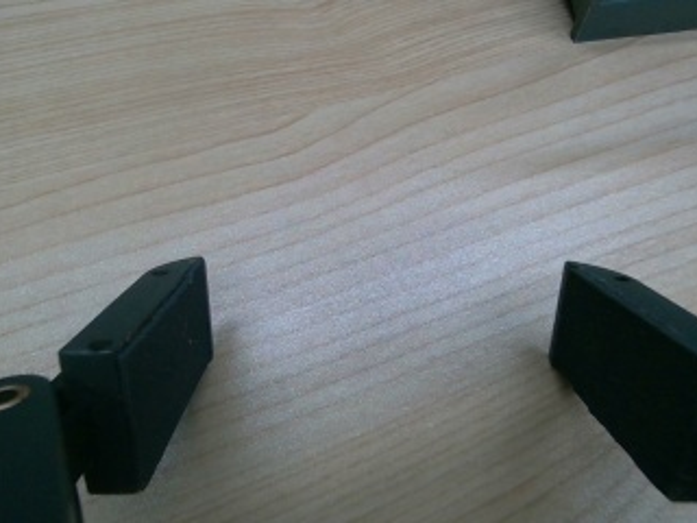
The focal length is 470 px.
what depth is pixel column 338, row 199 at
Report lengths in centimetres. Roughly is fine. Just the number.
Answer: 13
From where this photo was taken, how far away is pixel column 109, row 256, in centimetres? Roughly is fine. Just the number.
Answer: 12
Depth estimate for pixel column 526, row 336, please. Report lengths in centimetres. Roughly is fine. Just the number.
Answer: 11
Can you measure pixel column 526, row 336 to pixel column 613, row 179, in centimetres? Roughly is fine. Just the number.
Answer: 6
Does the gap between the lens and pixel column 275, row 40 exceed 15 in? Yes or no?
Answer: no
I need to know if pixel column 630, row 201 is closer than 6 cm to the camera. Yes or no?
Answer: no
